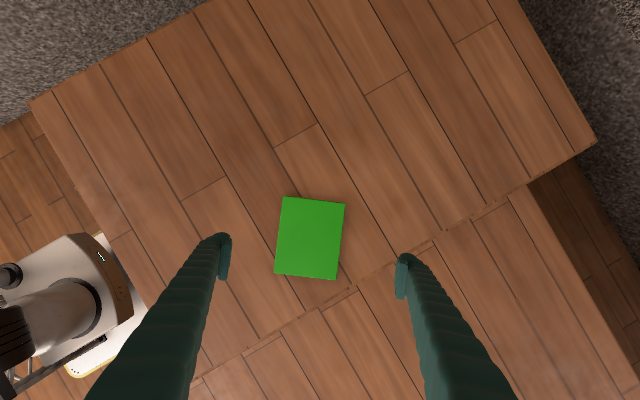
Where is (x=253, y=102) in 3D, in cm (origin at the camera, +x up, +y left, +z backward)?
(20.2, 13.8, -51.0)

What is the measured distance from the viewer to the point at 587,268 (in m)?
1.39

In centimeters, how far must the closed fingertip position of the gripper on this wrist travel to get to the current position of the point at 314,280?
23.5

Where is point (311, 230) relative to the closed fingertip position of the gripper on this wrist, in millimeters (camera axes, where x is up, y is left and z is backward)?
(12, 10, -209)

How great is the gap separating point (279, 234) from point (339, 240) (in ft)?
0.40

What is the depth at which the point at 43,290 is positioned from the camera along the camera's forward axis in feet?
2.48

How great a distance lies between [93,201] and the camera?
0.50 meters

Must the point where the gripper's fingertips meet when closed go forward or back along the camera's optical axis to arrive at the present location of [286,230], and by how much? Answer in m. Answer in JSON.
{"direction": "forward", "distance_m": 0.208}

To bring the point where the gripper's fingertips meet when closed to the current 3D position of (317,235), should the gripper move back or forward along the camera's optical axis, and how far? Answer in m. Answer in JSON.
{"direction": "forward", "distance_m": 0.209}

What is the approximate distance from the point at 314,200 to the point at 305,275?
154 millimetres

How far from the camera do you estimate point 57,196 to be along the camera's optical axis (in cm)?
133.5

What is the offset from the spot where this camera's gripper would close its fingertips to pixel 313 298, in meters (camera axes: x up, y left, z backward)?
(-0.130, 0.006, -0.216)

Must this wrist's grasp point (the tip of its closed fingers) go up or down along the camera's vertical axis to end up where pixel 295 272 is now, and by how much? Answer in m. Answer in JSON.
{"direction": "down", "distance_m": 0.074}

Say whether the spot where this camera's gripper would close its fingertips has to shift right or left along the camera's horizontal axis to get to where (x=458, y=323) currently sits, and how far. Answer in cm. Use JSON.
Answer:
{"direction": "right", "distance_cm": 7.9}

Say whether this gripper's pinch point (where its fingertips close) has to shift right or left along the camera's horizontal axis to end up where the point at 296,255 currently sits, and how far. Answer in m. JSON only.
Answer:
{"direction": "left", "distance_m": 0.040}

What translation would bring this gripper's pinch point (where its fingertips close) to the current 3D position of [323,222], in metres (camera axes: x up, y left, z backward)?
(0.028, -0.015, -0.210)

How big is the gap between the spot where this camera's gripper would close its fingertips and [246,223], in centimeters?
26.0

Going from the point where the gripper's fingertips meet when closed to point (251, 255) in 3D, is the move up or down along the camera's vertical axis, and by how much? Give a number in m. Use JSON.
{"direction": "down", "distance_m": 0.040}

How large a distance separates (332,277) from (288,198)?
18.5 cm

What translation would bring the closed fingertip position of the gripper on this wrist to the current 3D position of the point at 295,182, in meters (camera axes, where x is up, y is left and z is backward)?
(0.111, 0.043, -0.217)
